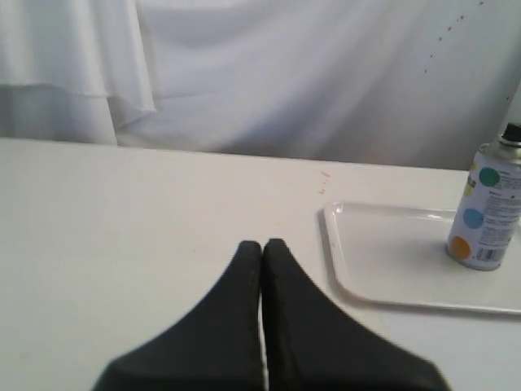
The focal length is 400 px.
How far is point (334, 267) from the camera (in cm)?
44.7
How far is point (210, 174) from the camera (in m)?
0.66
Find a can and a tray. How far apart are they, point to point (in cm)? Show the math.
Can: pixel (485, 223), depth ~ 44.8 cm
Tray: pixel (391, 260), depth ~ 47.7 cm
Gap in the image plane ~ 10.5 cm
Depth gap = 47.7 - 44.8 = 2.9 cm
Straight-line distance = sqrt(gap in the image plane**2 + depth gap**2) = sqrt(10.5**2 + 2.9**2) = 10.9 cm
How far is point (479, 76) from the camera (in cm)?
85.8
